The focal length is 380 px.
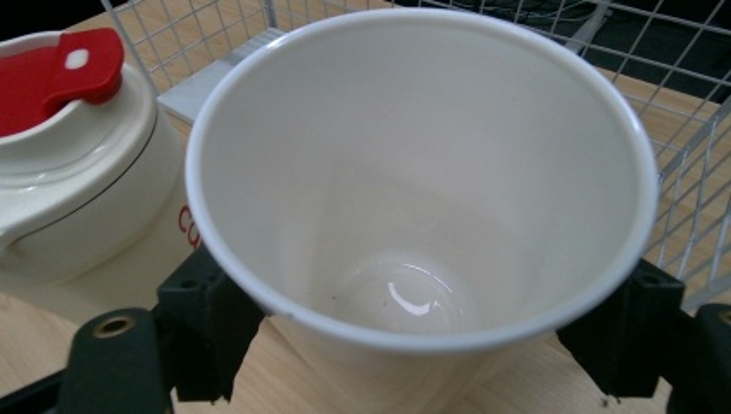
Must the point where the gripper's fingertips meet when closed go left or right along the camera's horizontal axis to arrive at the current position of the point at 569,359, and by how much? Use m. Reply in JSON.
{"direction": "right", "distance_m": 0.106}

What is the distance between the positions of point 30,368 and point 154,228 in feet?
0.509

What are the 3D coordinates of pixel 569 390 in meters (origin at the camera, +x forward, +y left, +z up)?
(0.199, -0.110, -0.099)

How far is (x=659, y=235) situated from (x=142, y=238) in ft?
1.007

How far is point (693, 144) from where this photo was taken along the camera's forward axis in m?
0.243

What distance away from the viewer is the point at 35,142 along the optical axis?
11.0 centimetres

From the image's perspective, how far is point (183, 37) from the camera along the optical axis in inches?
16.96

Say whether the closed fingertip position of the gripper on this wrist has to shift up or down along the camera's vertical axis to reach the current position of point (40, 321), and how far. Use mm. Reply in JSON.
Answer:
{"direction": "down", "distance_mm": 65}

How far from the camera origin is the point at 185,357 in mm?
67

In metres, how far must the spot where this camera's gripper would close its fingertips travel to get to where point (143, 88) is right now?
0.101

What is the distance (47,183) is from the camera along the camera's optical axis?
0.114 metres

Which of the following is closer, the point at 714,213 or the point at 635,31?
the point at 714,213

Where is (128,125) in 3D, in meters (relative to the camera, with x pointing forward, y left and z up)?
(0.122, 0.078, 0.027)

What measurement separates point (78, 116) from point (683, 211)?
350 mm

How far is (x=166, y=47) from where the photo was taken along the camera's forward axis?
0.418 metres

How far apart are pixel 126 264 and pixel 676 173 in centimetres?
35.0

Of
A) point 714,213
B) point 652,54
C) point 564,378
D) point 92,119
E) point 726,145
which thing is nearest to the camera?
point 92,119

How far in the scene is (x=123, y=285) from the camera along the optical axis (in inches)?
5.90

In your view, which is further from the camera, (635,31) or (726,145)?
(635,31)

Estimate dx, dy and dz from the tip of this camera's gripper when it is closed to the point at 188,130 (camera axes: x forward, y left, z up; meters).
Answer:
(0.220, 0.165, 0.074)

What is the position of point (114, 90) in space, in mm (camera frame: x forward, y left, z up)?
(119, 80, 37)

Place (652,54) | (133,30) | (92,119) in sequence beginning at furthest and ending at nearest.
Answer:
(652,54)
(133,30)
(92,119)

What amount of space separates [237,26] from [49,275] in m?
0.390

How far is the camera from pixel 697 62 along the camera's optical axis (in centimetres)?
140.2

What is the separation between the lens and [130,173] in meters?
0.123
